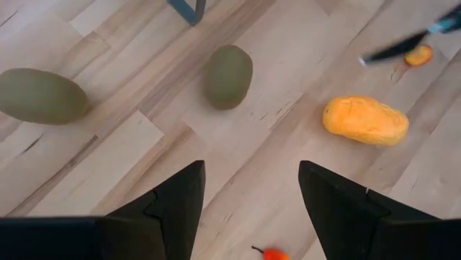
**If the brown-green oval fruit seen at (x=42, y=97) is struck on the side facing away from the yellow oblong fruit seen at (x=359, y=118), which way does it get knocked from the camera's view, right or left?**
right

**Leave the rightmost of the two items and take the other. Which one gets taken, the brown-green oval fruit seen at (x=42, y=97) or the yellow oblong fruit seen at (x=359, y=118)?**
the brown-green oval fruit

